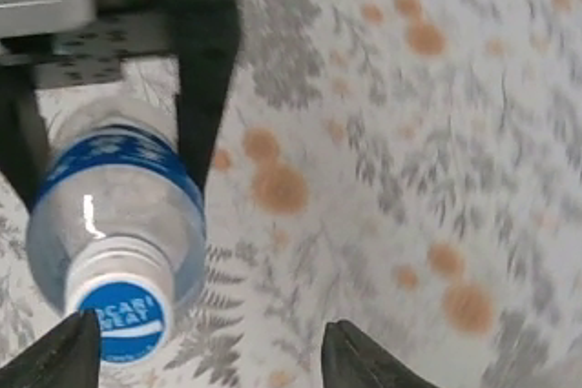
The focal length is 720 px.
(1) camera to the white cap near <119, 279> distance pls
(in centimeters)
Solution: 19.1cm
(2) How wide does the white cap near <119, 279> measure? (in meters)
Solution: 0.029m
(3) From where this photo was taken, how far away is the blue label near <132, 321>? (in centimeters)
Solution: 19.4cm
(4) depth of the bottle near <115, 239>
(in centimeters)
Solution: 21.0cm
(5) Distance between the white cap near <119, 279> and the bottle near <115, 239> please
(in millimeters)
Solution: 22mm
